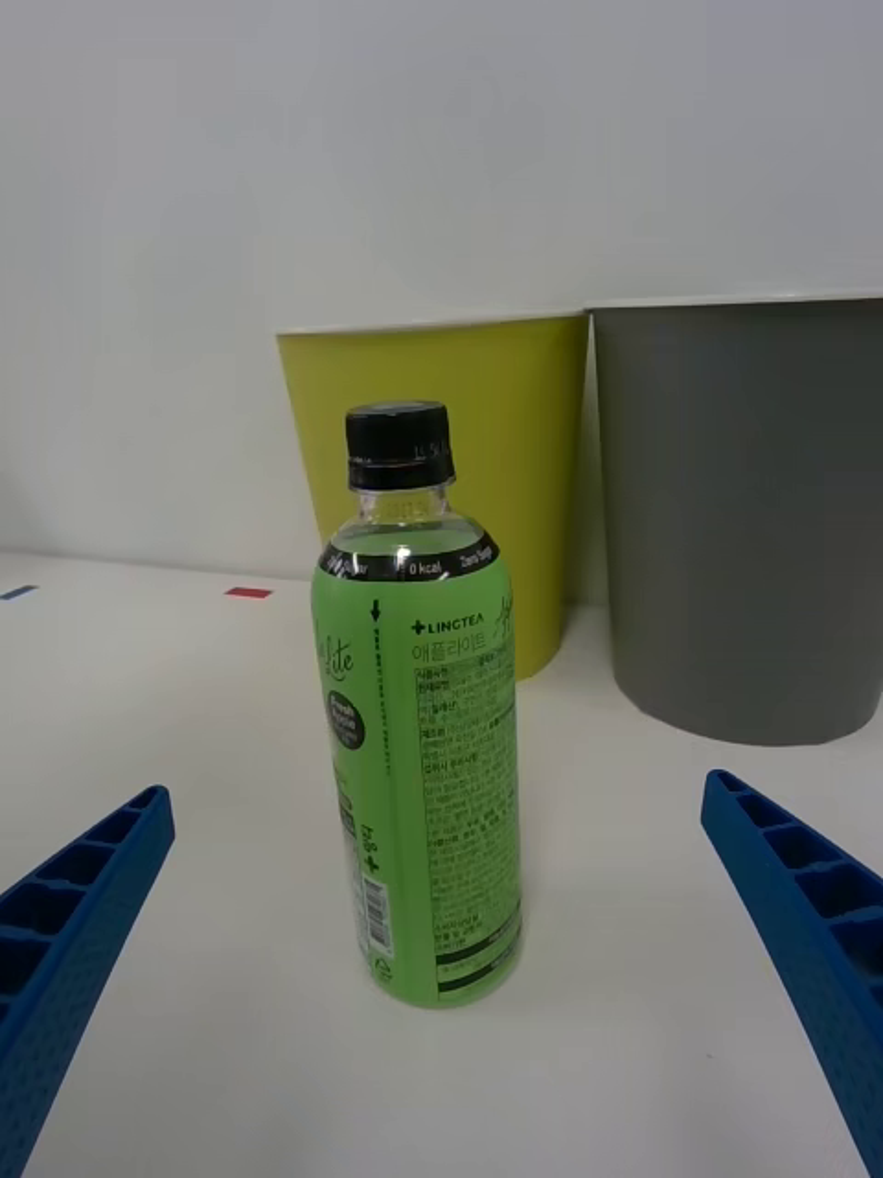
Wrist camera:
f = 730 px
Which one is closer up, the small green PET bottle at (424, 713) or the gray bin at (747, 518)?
small green PET bottle
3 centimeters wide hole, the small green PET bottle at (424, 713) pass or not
Nope
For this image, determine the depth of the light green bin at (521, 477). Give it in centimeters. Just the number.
42.2
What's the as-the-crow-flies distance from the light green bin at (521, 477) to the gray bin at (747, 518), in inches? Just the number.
5.1
